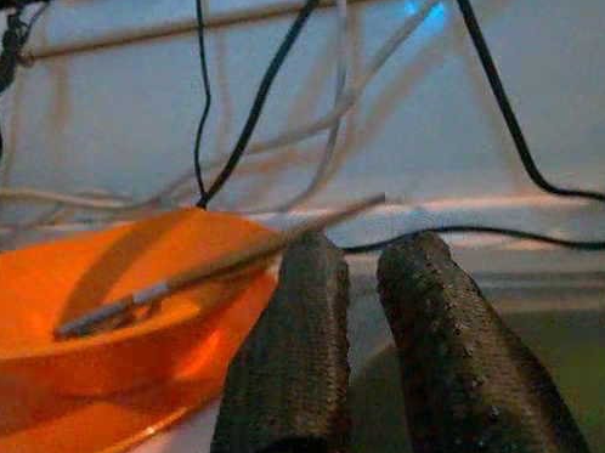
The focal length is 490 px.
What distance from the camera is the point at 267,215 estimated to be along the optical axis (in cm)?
43.2

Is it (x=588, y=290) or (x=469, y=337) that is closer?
(x=469, y=337)

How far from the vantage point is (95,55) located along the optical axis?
425 millimetres

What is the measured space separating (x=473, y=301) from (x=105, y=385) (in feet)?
0.666

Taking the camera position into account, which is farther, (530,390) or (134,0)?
(134,0)

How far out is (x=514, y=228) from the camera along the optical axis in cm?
35.6

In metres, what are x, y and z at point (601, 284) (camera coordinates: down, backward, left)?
(0.037, -0.295, -0.189)

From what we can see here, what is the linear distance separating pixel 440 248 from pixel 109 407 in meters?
0.197

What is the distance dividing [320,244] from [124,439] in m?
0.156

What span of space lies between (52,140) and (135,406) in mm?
341

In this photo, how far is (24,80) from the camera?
45.4cm

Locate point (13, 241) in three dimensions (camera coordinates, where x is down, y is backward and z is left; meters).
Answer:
(0.015, -0.511, 0.297)

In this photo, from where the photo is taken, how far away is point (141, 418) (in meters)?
0.219

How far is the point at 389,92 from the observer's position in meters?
0.365

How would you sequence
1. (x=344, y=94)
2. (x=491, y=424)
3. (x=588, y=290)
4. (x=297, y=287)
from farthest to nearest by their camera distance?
(x=344, y=94) > (x=588, y=290) > (x=297, y=287) > (x=491, y=424)

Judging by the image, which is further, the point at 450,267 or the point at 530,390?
the point at 450,267

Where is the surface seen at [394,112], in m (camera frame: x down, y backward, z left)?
(-0.088, -0.371, -0.071)

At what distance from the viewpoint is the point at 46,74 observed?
0.445 m

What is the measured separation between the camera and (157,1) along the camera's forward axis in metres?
0.379

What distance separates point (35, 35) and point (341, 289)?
0.442 meters

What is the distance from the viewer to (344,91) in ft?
1.223

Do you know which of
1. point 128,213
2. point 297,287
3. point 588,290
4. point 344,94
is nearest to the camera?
point 297,287

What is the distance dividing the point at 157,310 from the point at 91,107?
0.270 metres
